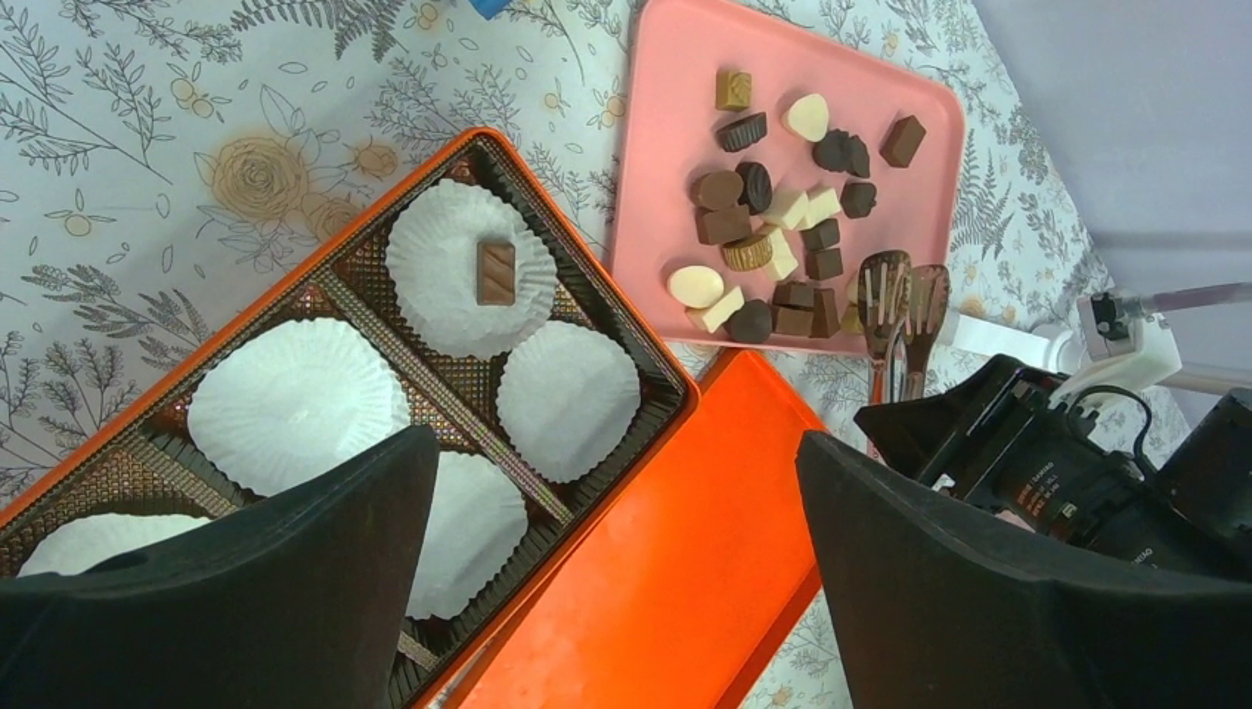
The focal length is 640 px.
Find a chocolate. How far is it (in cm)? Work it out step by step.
Position in the image: (741, 132)
Opposite edges: (719, 145), (765, 122)
Size in pixels = sqrt((765 - 719)**2 + (145 - 122)**2) = 51 px
Physical size ~ 3.5 cm
Depth = focal length * physical size / size in pixels = 640 * 3.5 / 51 = 43.9 cm
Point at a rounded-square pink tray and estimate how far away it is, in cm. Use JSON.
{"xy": [702, 36], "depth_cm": 41.1}
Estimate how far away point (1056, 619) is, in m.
0.062
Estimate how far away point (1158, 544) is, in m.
0.299
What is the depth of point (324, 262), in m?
0.284
